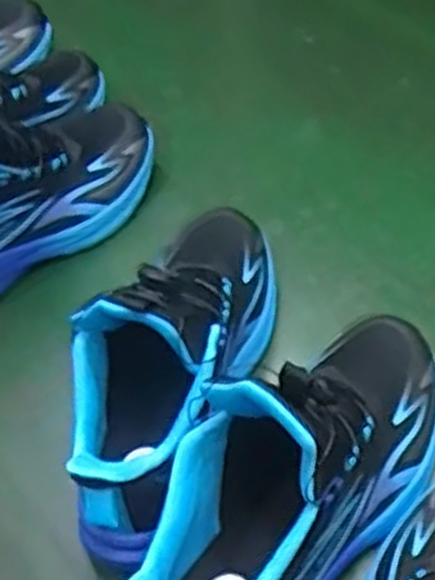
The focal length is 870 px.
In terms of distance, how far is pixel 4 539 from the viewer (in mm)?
572

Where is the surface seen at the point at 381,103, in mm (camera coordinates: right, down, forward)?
(148, -168, 765)

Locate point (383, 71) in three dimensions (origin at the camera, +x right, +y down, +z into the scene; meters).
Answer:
(0.153, -0.202, 0.788)

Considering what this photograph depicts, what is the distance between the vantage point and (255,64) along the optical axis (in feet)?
2.685

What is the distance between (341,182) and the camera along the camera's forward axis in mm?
718

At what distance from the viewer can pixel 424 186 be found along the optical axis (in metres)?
0.690

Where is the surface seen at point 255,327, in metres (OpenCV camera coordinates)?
(0.027, 0.026, 0.594)

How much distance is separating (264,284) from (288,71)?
11.03 inches

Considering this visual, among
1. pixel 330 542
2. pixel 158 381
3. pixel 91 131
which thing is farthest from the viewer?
pixel 91 131

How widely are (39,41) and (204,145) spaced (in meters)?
0.193

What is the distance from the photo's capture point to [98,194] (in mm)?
686

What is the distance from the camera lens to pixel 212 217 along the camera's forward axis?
635 mm

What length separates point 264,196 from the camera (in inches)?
28.51

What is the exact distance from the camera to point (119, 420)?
553mm

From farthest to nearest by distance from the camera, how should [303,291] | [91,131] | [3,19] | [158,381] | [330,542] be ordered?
[3,19] → [91,131] → [303,291] → [158,381] → [330,542]

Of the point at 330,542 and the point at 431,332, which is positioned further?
the point at 431,332

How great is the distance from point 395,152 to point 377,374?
0.264 meters

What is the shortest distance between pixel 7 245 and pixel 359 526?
13.15 inches

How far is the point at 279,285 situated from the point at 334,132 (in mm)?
194

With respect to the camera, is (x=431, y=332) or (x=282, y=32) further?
(x=282, y=32)

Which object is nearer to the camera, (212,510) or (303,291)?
(212,510)

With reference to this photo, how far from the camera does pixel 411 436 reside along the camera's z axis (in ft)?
1.683

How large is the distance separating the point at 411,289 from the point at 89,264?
0.250 meters
